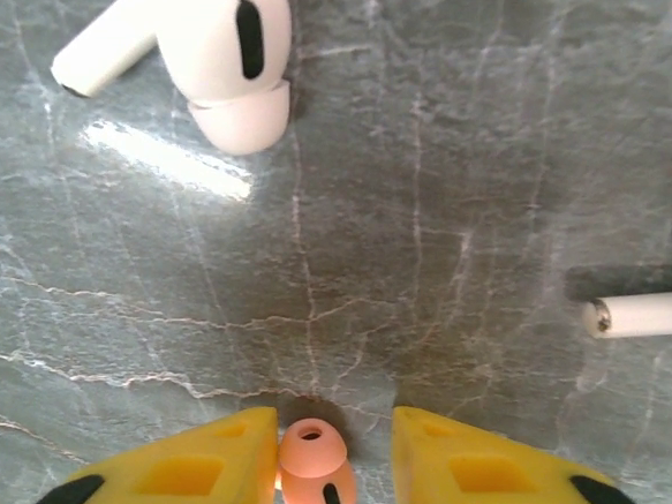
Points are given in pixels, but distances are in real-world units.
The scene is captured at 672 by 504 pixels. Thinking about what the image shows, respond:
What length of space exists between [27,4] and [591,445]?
11.9 cm

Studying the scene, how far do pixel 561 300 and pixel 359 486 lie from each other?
0.065 meters

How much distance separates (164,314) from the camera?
0.280ft

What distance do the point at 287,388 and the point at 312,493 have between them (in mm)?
21

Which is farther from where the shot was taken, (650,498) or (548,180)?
(650,498)

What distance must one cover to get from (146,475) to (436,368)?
2.00 inches

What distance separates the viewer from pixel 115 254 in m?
0.080

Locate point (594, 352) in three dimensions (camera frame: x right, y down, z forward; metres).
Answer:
(0.044, 0.017, 0.076)

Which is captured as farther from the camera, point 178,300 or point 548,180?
point 178,300

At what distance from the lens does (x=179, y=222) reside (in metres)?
0.075

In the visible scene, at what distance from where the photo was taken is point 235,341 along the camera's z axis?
87 mm

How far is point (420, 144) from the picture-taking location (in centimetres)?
6.2

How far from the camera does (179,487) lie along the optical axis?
0.234ft

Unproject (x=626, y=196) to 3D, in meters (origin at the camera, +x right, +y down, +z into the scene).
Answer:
(0.040, -0.008, 0.062)

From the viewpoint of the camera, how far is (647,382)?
0.253 feet

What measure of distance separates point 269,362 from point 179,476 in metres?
0.025

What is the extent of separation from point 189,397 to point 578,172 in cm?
8.5

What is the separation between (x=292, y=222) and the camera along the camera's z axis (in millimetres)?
71

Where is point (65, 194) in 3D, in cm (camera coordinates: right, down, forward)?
(-4.6, -1.0, 7.5)

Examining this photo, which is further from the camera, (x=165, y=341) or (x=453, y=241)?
(x=165, y=341)

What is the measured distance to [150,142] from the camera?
68 millimetres
